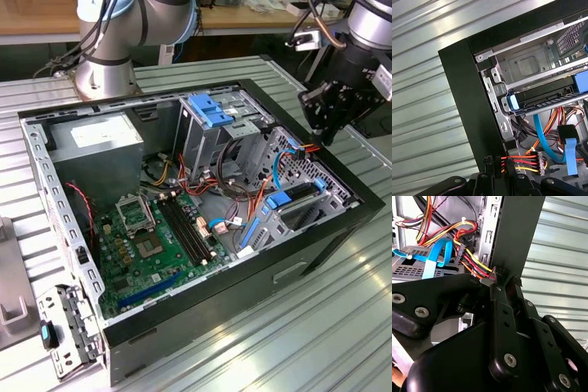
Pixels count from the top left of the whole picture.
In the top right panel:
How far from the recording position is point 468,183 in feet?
0.338

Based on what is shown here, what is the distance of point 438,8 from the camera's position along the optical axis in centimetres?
34.6

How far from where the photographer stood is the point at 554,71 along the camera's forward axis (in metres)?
0.179

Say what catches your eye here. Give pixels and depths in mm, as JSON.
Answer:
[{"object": "disk", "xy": [544, 98], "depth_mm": 183}]

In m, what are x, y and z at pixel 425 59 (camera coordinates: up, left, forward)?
(0.086, 0.146, 0.358)

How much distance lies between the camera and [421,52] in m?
0.357

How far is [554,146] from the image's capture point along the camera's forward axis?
32.6 centimetres

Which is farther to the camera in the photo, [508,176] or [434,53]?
[434,53]

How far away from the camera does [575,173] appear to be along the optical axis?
0.453ft

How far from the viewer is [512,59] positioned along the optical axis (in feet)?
1.079

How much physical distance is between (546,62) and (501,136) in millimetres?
209

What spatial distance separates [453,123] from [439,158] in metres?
0.093

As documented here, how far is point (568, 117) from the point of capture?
0.968ft

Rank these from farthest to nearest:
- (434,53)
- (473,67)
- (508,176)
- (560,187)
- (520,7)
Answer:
(434,53) > (520,7) > (473,67) > (508,176) > (560,187)

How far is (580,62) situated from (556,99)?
4.7 centimetres

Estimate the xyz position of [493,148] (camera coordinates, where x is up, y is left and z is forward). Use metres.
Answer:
(-0.054, -0.004, 0.173)

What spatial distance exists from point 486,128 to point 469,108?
0.028 metres

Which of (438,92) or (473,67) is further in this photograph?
(438,92)
